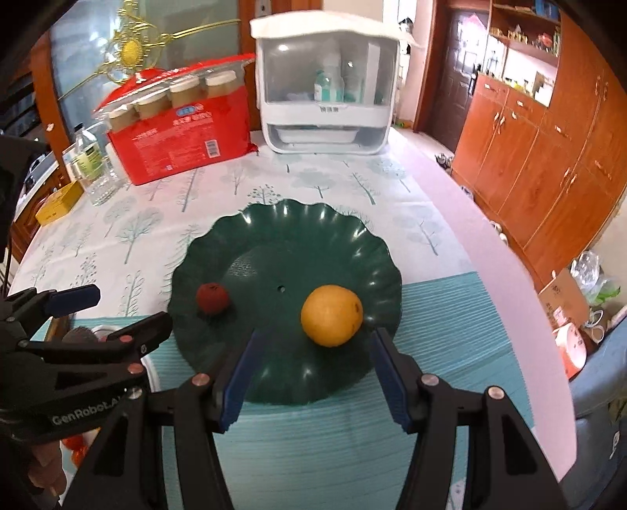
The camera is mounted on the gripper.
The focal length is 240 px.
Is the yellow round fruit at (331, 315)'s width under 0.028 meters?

no

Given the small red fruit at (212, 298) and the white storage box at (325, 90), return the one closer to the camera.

The closer one is the small red fruit.

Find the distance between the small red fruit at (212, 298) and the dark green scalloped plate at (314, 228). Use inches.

Around 5.8 inches, point to point.

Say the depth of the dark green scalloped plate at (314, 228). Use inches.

Roughly 11.4 inches from the viewpoint.

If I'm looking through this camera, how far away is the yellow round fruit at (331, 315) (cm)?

18.6 centimeters.

